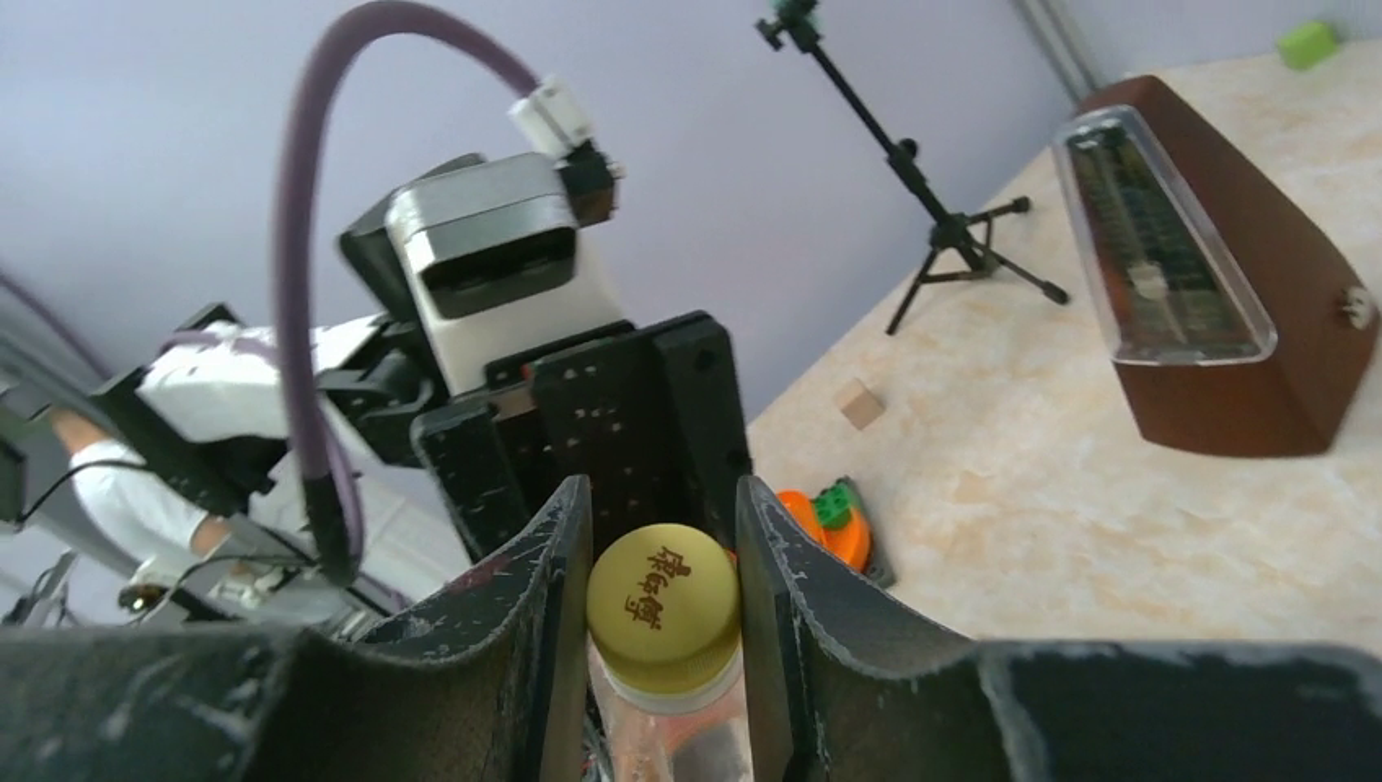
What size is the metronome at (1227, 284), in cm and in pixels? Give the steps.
Physical size: about 20.0 cm
Opposite edges: (1162, 81), (1282, 455)
Size in the image = sqrt((1282 - 1162)^2 + (455 - 81)^2) = 393 px
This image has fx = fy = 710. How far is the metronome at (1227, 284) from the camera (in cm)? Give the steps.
Depth = focal length * physical size / size in the image = 710 * 20.0 / 393 = 36.1 cm
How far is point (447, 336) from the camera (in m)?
0.206
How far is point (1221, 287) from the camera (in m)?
0.332
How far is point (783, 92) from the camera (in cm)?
76.1
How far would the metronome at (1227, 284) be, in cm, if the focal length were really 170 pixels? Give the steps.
Depth = focal length * physical size / size in the image = 170 * 20.0 / 393 = 8.7 cm
